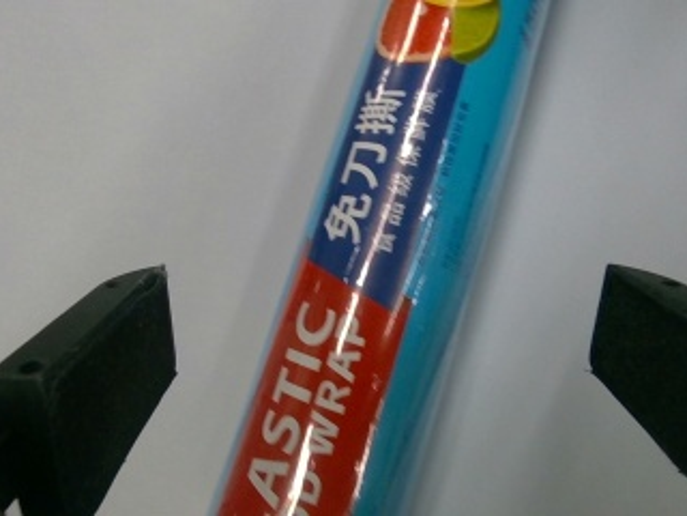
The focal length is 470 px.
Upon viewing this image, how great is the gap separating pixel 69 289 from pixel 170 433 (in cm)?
8.9

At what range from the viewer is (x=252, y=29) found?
230mm

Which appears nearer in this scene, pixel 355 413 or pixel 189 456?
pixel 355 413

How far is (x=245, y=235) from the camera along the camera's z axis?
0.692 feet

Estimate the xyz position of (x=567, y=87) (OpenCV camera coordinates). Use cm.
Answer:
(9.2, -7.0, 19.3)

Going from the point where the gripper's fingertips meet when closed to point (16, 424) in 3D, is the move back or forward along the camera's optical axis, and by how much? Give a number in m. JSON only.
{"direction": "back", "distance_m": 0.056}

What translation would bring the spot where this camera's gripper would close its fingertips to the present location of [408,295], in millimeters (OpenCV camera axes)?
(12, 3, 22)

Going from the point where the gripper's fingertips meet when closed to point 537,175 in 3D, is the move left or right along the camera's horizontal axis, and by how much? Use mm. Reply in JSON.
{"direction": "right", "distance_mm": 72}

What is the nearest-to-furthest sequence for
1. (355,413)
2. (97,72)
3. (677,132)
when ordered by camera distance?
(355,413) < (677,132) < (97,72)

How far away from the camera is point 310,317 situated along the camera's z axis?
5.49 inches

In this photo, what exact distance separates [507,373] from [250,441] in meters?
0.100

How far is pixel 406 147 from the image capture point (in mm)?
141

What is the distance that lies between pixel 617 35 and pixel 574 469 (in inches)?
6.77

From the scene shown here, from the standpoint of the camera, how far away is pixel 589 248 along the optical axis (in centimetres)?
18.1

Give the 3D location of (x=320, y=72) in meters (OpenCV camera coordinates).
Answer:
(-0.011, -0.087, 0.218)

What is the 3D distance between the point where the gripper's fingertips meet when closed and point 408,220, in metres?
0.033

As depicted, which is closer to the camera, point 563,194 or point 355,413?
point 355,413

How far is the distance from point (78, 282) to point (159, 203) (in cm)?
5.7

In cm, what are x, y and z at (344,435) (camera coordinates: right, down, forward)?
(0.0, 5.0, 13.1)

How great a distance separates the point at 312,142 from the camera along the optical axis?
0.696 ft

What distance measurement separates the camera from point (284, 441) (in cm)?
13.4

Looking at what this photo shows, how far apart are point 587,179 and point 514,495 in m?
0.124

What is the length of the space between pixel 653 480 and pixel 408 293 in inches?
4.60

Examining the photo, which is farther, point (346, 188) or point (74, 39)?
point (74, 39)

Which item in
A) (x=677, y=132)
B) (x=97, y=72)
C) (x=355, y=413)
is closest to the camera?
(x=355, y=413)

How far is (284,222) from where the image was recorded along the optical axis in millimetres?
208

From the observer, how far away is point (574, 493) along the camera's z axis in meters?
0.169
